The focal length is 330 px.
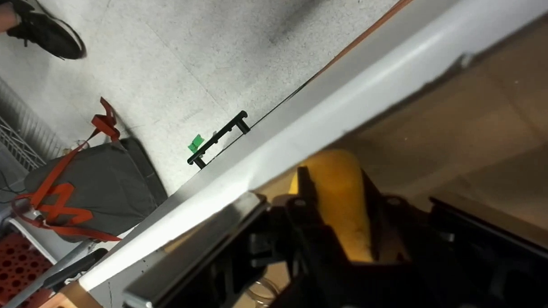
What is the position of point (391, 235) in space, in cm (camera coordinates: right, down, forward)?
(4.5, 3.1, 12.5)

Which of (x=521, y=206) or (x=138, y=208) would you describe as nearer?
(x=521, y=206)

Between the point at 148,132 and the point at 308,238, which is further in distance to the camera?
the point at 148,132

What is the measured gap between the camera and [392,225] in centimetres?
12.0

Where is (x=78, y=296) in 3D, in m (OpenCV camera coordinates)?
(-0.154, 0.112, 0.260)

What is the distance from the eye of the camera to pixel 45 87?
113.5 cm

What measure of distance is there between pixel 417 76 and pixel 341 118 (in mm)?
24

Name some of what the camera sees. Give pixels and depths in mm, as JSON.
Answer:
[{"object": "plushy", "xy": [339, 190], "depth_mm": 142}]

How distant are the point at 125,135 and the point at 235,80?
48.4 centimetres

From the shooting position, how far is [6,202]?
1.097m

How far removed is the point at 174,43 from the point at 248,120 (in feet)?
0.842

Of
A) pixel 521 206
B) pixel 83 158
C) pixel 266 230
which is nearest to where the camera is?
pixel 266 230

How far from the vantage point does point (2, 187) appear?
1.128 metres

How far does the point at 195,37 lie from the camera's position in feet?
2.534

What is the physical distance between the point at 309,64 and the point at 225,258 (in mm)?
641

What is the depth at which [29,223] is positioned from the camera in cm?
115.7

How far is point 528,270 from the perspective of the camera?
0.097 metres

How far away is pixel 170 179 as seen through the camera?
107.6 centimetres
